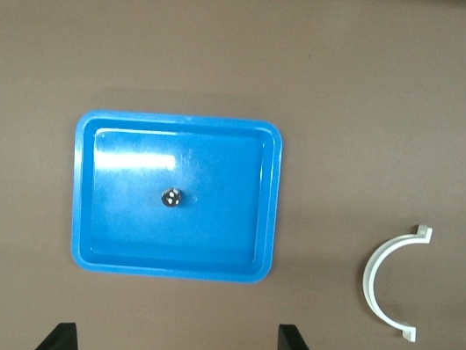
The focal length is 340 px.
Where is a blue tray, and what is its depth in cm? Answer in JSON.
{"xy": [207, 229], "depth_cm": 58.6}
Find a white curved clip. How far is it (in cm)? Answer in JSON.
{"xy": [423, 235], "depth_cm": 55.7}
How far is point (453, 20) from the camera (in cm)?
54.9
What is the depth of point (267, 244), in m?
0.567
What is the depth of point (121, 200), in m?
0.583
